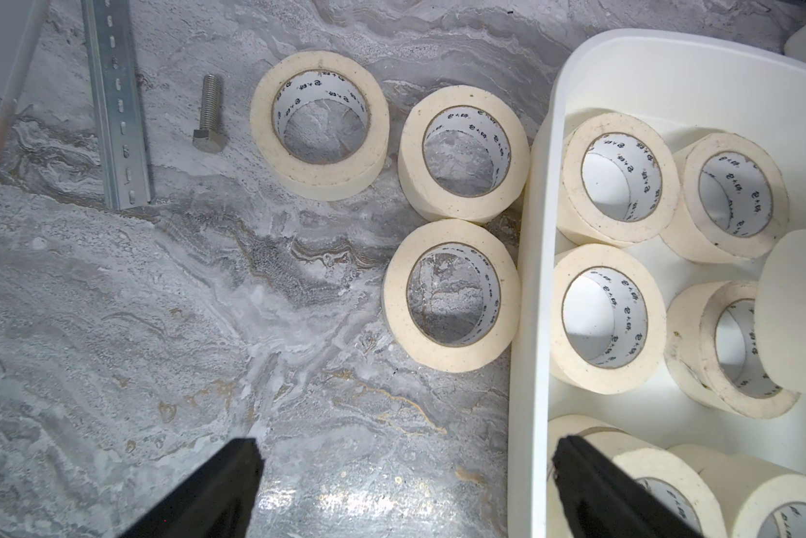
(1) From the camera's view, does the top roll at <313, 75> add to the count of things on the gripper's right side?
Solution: No.
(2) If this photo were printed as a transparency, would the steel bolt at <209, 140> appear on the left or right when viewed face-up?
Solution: Left.
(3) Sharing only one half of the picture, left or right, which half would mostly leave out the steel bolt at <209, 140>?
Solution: Right.
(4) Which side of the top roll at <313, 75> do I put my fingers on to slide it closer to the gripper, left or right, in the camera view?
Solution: Left.
